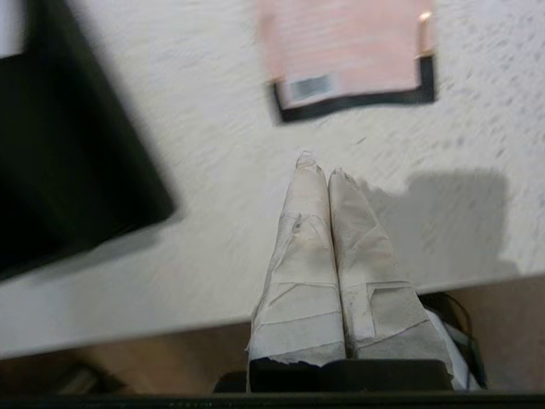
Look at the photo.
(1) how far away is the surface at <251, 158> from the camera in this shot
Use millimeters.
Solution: 212 millimeters
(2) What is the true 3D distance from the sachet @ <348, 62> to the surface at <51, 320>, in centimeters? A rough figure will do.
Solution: 35 centimeters
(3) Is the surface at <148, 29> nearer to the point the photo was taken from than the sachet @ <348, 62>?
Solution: no
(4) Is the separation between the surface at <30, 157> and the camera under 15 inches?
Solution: yes
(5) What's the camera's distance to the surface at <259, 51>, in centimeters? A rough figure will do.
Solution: 19 centimeters
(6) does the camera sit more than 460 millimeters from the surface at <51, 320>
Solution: no
